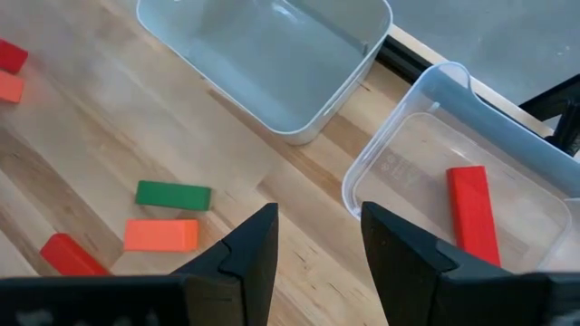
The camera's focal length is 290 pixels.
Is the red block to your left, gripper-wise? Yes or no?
No
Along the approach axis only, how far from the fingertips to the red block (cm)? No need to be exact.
13
